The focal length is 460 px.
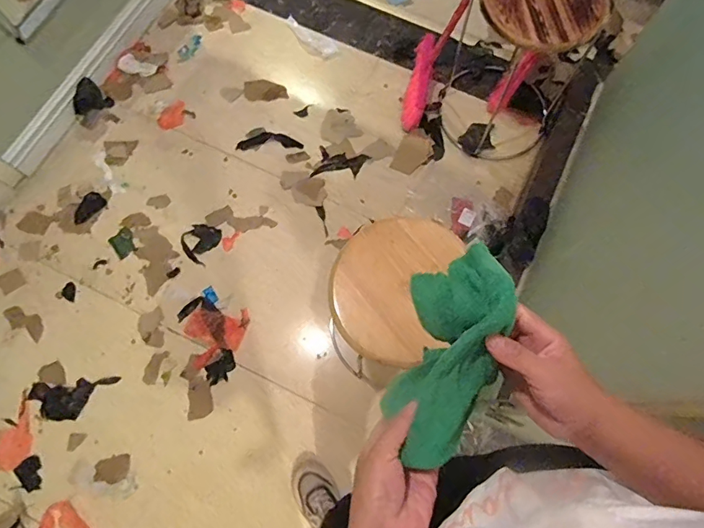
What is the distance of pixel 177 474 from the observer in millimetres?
1152

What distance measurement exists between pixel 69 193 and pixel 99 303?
1.214 feet

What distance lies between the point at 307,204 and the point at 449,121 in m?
0.528

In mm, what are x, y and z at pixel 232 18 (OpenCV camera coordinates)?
(-415, -853, 1607)

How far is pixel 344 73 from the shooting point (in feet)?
4.931

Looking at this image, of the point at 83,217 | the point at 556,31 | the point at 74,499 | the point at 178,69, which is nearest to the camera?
the point at 556,31

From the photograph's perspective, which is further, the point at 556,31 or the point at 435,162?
the point at 435,162

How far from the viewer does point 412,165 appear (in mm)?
1397

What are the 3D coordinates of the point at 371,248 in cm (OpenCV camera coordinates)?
(3.8, -3.0, 85.7)

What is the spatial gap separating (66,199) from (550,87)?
5.067 feet

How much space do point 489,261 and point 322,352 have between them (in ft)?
3.039

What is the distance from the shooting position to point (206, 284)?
129.1 cm

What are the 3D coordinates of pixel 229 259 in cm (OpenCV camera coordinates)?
(-34.6, -1.4, 131.4)

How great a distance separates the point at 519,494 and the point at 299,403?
0.889 metres

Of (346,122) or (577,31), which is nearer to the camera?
(577,31)

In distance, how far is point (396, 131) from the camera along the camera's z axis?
1.423 m

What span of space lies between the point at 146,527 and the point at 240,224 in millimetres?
801

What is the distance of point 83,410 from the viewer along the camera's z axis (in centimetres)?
119.9

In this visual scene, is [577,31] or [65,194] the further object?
[65,194]

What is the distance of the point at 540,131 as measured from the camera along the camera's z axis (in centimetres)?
144.3

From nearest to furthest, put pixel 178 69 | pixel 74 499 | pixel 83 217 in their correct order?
pixel 74 499, pixel 83 217, pixel 178 69

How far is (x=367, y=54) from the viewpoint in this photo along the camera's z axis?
5.065 ft

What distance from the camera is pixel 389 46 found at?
155.7 centimetres
